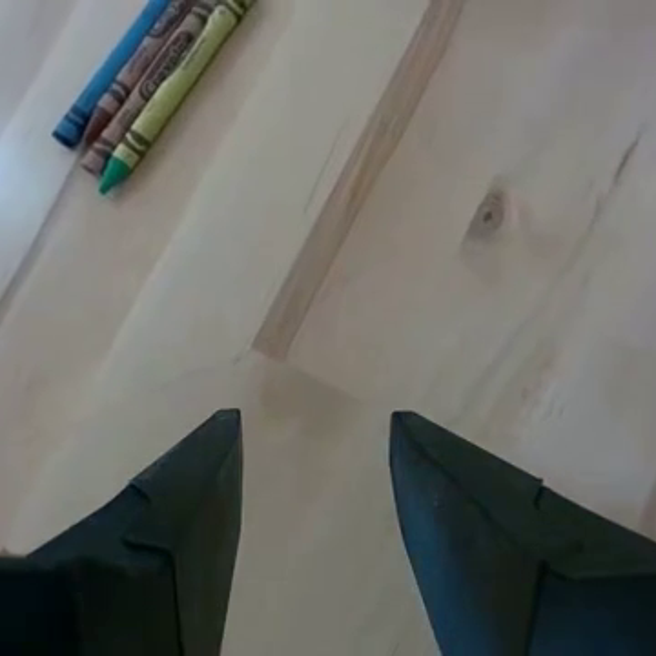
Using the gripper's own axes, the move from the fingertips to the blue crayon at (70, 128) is 8.2 cm left, 5.3 cm up and 13.1 cm forward.
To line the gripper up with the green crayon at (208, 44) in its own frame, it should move 3.0 cm left and 8.1 cm up.
